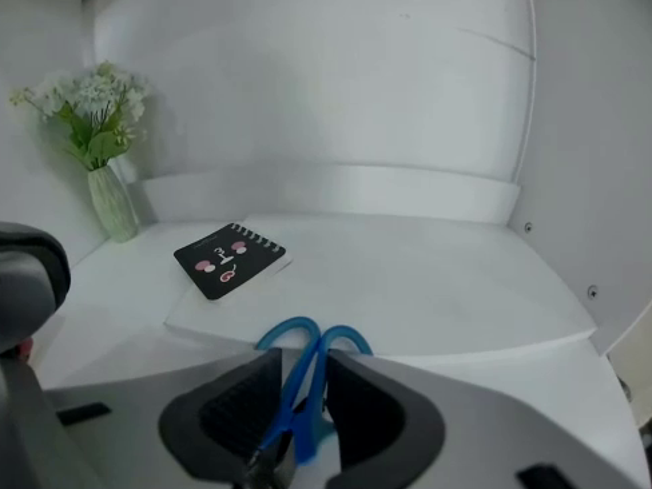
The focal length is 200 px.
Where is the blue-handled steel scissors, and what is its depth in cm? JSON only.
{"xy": [291, 338], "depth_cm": 13.3}
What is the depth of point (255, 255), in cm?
18.1
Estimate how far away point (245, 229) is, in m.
0.222
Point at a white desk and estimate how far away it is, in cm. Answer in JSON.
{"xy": [461, 291], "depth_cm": 14.4}
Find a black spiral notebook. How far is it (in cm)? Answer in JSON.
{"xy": [227, 259], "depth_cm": 18.0}
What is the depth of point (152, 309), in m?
0.161
